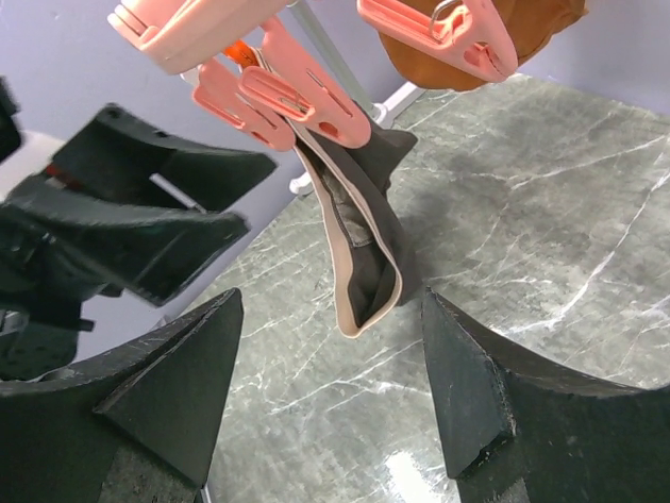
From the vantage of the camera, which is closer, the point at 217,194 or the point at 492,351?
the point at 492,351

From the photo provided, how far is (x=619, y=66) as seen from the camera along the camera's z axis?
463mm

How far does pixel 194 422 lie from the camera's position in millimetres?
105

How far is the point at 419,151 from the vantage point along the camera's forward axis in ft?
2.102

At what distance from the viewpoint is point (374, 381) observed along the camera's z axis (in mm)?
491

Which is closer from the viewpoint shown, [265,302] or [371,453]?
[371,453]

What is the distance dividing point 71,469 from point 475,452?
0.072 metres

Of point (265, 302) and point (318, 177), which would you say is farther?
point (265, 302)

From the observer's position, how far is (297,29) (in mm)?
628

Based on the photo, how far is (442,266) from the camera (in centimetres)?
51.7

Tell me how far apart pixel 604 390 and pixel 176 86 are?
0.651 metres

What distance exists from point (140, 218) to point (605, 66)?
531mm

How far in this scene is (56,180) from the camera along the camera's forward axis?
0.251m

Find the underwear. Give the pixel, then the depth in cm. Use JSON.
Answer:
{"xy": [367, 246], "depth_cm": 42.1}

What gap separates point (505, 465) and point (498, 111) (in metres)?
0.609

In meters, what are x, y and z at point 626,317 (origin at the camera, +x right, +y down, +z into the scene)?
(0.271, 0.061, 0.379)

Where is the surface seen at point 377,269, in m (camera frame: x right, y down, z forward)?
(0.044, 0.019, 0.437)

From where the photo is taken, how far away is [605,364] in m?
0.371
